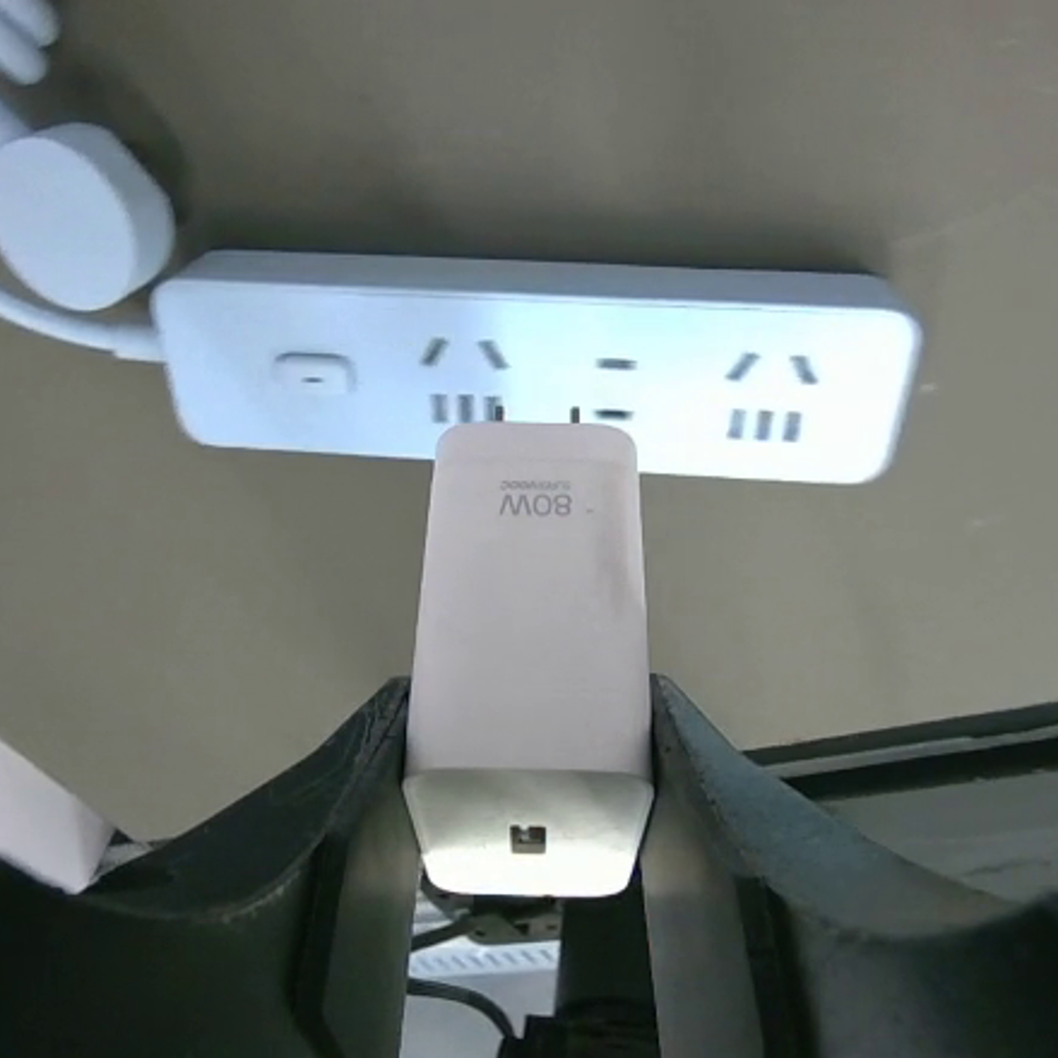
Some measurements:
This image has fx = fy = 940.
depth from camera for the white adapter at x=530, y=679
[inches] about 4.7 inches
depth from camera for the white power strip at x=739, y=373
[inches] about 8.3 inches
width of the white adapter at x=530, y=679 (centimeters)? about 3.0 centimeters
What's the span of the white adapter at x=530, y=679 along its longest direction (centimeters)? about 6.9 centimeters
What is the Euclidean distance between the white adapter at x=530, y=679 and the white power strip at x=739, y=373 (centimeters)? about 11.8 centimeters
